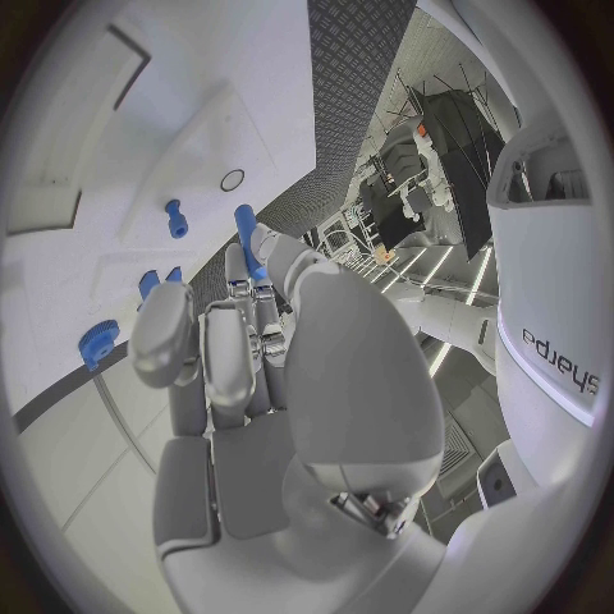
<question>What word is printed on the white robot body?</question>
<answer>Sharpa</answer>
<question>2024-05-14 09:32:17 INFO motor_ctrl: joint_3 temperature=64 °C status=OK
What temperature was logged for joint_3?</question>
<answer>64 °C</answer>
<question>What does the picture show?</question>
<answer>A grey robotic hand reaches beside a white surface with several blue parts on it, with a white robot body and an indoor space in the background.</answer>
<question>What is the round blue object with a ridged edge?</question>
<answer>It looks like a blue gear.</answer>
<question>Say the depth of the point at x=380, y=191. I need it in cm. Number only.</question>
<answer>190.8</answer>
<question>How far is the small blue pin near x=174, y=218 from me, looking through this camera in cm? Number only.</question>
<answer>9.3</answer>
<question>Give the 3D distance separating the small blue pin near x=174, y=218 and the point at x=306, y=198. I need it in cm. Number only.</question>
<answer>25.1</answer>
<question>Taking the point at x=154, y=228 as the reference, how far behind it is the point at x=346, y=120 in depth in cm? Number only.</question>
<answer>4.7</answer>
